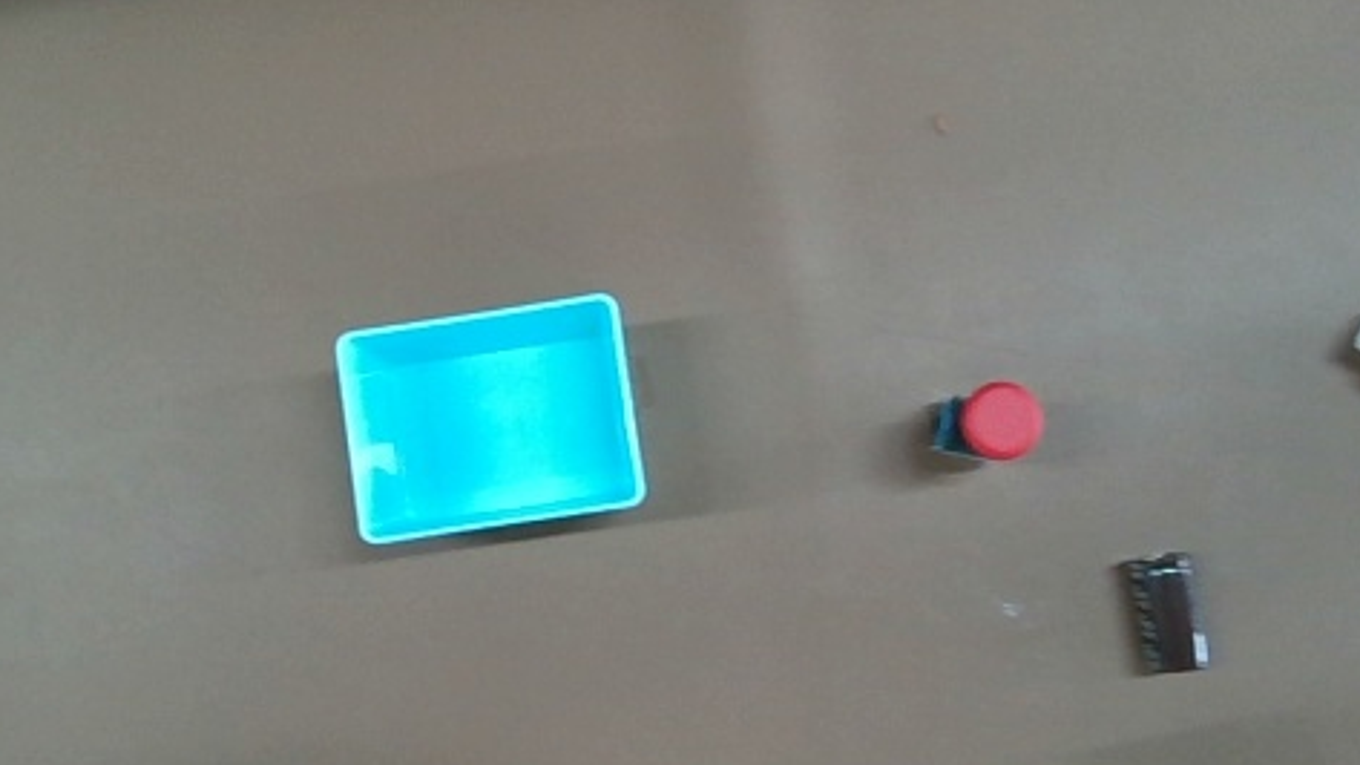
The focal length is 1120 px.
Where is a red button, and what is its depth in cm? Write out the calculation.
Pixel: (1004, 421)
Edges: (961, 421), (1042, 421)
Apparent span = 1042 - 961 = 81 px
Real span ≈ 3.9 cm
Distance from the camera = focal length × real span / apparent span = 1120 × 3.9 / 81 = 53.9 cm
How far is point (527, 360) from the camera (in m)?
0.63
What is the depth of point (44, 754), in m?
0.62
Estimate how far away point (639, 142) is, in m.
0.64
